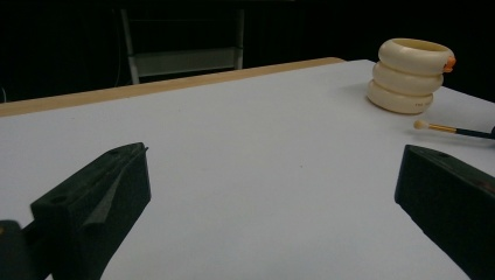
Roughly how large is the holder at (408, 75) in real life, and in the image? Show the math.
Actual size ≈ 12.2 cm
Edge pixels: (399, 112), (421, 41)
Size in the image = sqrt((421 - 399)^2 + (112 - 41)^2) = 74 px
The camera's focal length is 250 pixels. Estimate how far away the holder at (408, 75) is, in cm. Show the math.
Depth = focal length * actual size / size in the image = 250 * 12.2 / 74 = 41.2 cm
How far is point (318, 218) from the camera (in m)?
0.228
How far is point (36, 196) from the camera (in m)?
0.226
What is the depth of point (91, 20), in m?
1.430
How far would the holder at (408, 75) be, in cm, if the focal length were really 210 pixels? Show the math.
Depth = focal length * actual size / size in the image = 210 * 12.2 / 74 = 34.6 cm
